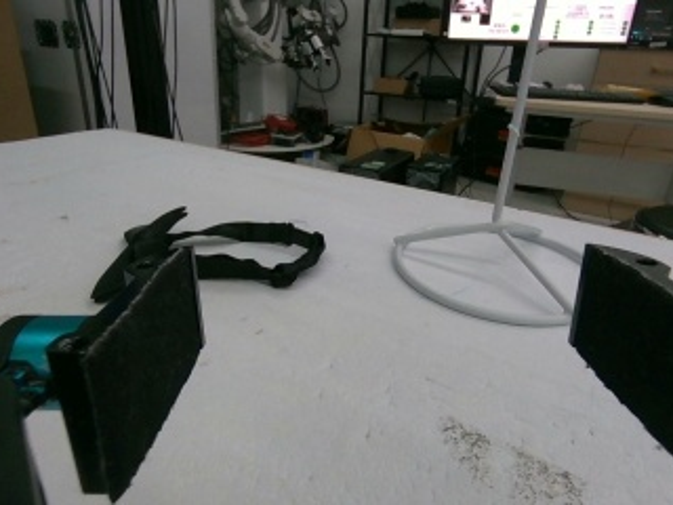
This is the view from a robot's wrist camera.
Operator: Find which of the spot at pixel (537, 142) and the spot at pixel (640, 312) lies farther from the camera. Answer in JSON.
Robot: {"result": "spot at pixel (537, 142)"}
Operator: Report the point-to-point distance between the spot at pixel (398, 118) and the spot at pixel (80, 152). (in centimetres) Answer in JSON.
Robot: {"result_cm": 297.7}
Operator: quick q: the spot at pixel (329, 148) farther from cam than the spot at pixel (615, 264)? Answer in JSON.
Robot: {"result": true}
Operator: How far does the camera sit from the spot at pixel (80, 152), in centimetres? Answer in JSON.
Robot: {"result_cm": 54.7}
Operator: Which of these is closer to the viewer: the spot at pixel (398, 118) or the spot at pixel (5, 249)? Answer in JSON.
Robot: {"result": "spot at pixel (5, 249)"}
